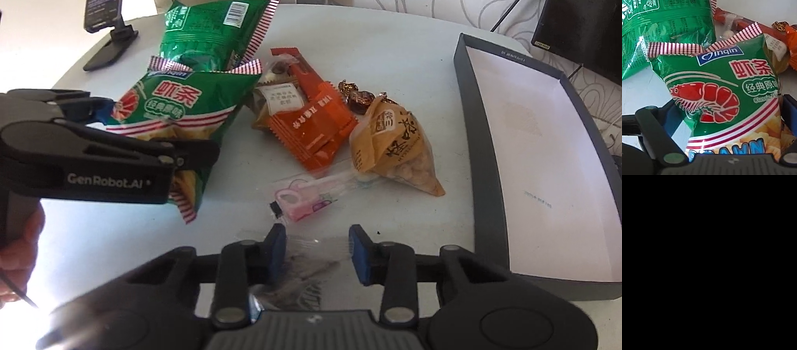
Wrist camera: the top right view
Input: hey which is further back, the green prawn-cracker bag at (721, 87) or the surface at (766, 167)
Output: green prawn-cracker bag at (721, 87)
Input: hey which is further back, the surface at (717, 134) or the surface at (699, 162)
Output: surface at (717, 134)
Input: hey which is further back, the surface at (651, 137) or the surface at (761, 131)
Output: surface at (761, 131)
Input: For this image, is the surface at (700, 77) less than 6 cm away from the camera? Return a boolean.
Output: false
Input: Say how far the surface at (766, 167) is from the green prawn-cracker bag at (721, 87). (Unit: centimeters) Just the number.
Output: 6.6
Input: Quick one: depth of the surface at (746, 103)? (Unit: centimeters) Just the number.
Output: 11.4
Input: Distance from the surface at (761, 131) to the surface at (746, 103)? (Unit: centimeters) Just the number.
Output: 1.8
